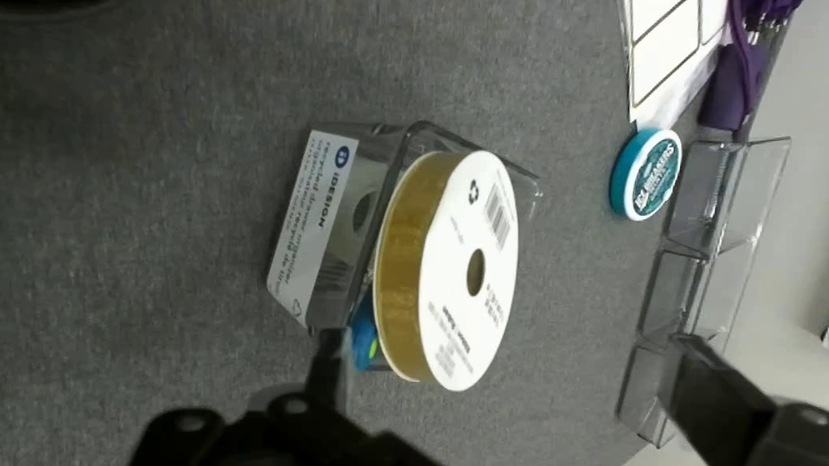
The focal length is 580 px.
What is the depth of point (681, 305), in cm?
63.6
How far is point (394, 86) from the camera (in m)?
0.30
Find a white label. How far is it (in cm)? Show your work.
Position in the image: (330, 150)
Endpoints: (285, 307), (334, 135)
Size in the image = √((334 - 285)² + (307 - 135)²) = 179 px
True size ≈ 7.8 cm
Depth = focal length × true size / size in the image = 580 × 7.8 / 179 = 25.3 cm
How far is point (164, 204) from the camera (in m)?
0.24
